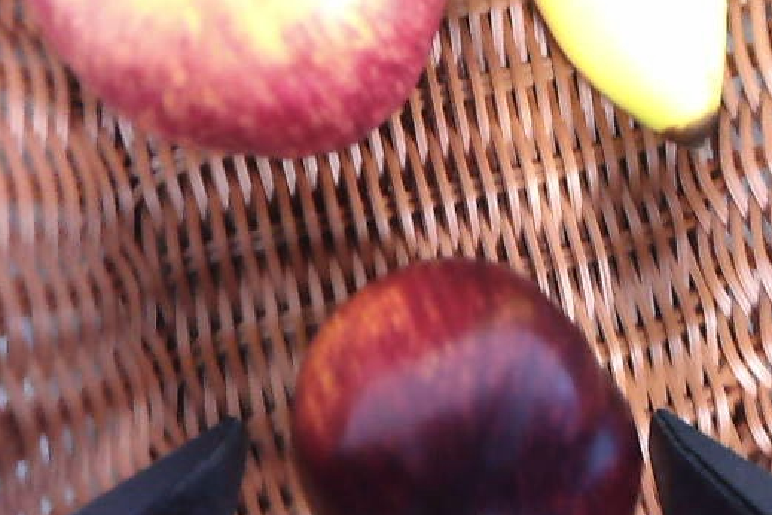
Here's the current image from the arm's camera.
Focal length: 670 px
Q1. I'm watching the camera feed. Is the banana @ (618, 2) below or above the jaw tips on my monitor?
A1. In the photo, the banana @ (618, 2) is above the jaw tips.

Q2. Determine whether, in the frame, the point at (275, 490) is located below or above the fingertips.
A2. The point at (275, 490) appears below the fingertips in the frame.

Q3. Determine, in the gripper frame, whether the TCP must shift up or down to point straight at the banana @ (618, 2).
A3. The gripper should go up.

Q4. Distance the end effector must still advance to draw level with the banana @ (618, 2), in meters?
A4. 0.034 m ahead.

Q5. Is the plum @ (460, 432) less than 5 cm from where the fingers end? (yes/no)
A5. Yes

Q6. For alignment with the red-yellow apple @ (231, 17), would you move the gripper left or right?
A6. Left!

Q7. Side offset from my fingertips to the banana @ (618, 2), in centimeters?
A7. Should be 3.1 cm right.

